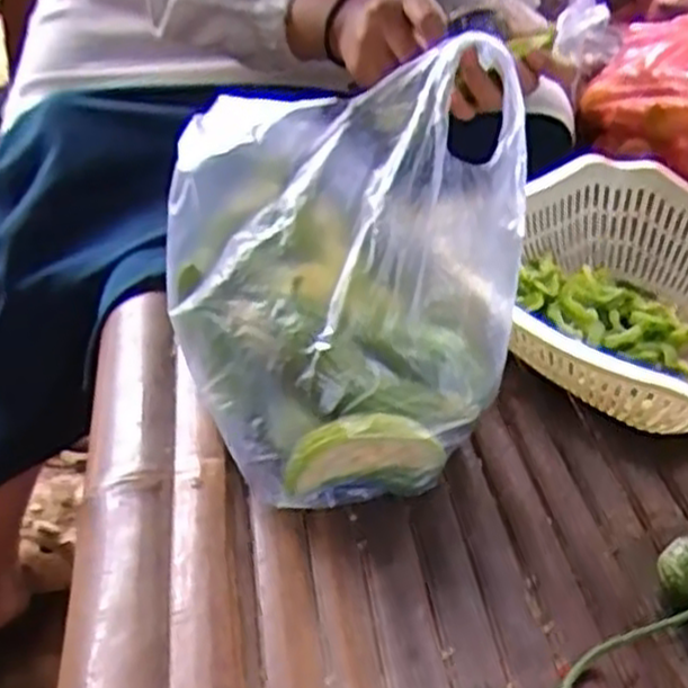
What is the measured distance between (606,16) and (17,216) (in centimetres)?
63.6

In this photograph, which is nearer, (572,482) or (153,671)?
(153,671)

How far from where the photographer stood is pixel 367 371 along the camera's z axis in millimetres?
488

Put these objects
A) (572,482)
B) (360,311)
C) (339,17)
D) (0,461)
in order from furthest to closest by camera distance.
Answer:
(0,461) → (339,17) → (572,482) → (360,311)

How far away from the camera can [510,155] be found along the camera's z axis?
49.8 centimetres

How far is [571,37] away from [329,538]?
662mm

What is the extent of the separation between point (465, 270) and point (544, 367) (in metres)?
0.12

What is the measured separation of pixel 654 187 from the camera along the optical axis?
77.3cm

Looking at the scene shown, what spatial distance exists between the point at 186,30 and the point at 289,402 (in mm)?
410

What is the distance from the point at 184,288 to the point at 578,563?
28.8cm

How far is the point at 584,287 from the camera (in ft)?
2.17

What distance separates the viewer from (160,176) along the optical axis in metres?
0.77

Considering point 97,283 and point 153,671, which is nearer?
point 153,671

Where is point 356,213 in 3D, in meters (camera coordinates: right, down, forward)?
(0.007, -0.072, 0.492)

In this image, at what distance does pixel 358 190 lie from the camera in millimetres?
500

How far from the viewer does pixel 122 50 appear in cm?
87.3

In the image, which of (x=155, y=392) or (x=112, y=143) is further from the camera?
(x=112, y=143)

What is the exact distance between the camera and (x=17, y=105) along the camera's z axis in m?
0.90

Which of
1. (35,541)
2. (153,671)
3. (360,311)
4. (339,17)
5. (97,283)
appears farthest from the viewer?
(35,541)

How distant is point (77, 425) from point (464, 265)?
0.52 metres

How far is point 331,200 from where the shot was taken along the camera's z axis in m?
0.51

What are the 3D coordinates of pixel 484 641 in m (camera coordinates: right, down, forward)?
(0.074, 0.156, 0.456)

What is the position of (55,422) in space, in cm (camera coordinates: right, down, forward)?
(-28.7, 7.9, 88.9)
